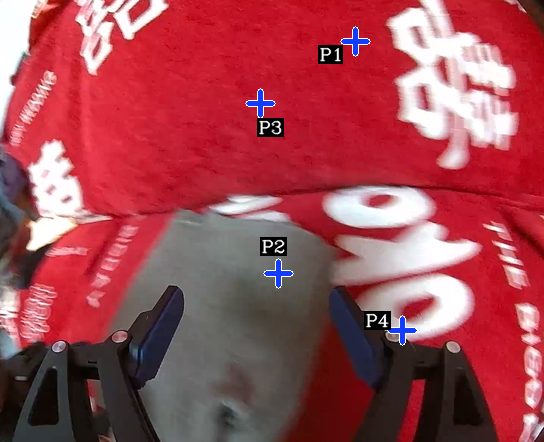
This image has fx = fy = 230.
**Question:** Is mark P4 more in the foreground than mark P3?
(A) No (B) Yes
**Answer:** (B) Yes

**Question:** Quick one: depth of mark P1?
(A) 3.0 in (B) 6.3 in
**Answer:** (B) 6.3 in

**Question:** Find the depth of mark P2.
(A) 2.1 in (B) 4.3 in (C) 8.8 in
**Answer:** (C) 8.8 in

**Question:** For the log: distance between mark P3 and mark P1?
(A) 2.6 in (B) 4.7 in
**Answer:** (B) 4.7 in

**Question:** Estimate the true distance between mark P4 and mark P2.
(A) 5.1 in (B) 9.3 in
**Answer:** (A) 5.1 in

